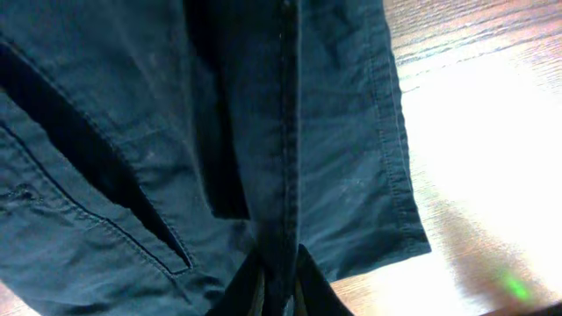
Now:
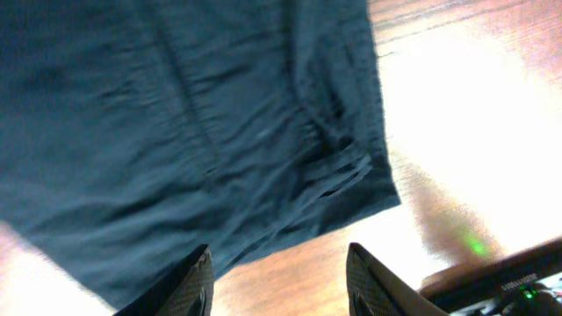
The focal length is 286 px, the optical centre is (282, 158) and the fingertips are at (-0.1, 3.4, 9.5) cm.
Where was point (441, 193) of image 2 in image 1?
[476, 233]
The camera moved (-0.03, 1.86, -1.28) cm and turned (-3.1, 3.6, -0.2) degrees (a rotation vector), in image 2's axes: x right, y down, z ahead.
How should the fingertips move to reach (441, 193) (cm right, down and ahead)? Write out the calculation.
Match in image 1: (476, 233)
Lens distortion: small
With the camera's turn undone = (476, 233) rotated by (3.1, -3.6, 0.2) degrees = (448, 215)
Parallax in y = 215 - 193 = 22 px
Pixels from centre = 215 - 158 = 57 px
Depth = (focal length * move down - pixels from centre * move ahead) / parallax = (286 * 1.86 - 57 * (-1.28)) / 22 = (531.96 - (-72.96)) / 22 = 604.92 / 22 = 27.5 cm
Right of the camera = (x - centre x) * depth / focal length = (441 - 282) * 27.5 / 286 = 15.3 cm
Down from the camera = (y - centre y) * depth / focal length = (193 - 158) * 27.5 / 286 = 3.4 cm
From the fingertips = (right, down, depth) - fingertips = (15.3, 3.4, 27.5) - (-0.1, 3.4, 9.5) = (15.4, 0.0, 18.0) cm
Is that point where the fingertips would close? no
